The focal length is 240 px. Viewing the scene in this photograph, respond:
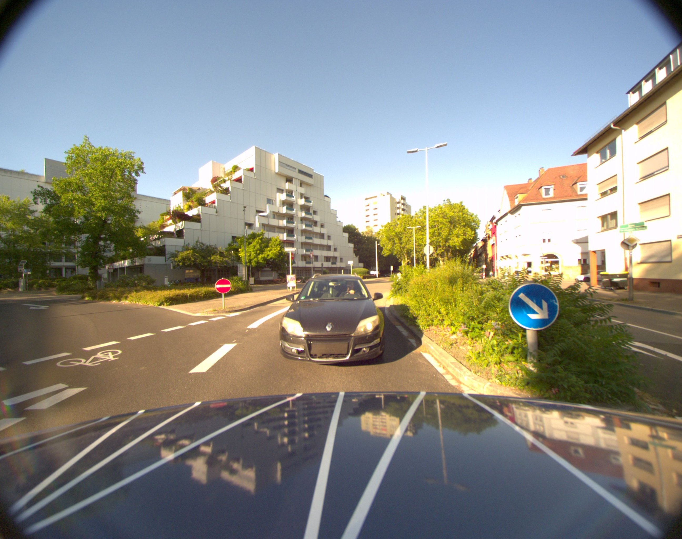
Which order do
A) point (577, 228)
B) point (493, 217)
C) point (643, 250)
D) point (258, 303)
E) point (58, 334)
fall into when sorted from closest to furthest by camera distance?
point (58, 334)
point (258, 303)
point (643, 250)
point (577, 228)
point (493, 217)

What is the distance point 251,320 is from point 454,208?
42.9 metres

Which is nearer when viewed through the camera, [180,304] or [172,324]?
[172,324]

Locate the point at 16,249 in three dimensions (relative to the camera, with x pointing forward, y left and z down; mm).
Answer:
(38553, 52500, -3663)

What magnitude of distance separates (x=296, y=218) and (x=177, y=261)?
26915 mm

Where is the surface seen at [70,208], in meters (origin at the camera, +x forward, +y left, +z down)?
(24.00, 27.21, -6.36)

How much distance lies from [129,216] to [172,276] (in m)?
9.20

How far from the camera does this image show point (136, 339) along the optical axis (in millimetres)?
6188

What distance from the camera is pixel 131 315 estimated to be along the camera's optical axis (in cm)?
1008

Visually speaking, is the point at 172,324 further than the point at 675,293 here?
No

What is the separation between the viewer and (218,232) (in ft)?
131

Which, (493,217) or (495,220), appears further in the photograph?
(493,217)

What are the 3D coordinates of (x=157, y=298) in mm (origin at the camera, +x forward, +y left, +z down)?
(12065, 9316, 1341)

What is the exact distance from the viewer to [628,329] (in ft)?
22.9

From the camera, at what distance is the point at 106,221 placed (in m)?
27.5

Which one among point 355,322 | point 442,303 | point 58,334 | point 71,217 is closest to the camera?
point 355,322

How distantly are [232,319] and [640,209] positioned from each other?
85.0 feet

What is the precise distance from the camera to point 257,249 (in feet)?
116

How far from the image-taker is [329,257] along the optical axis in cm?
6219

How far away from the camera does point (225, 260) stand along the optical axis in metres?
33.4

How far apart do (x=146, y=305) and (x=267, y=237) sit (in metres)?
29.1

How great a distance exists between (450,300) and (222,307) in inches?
396

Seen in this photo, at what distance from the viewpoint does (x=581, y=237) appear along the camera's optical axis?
3427 cm
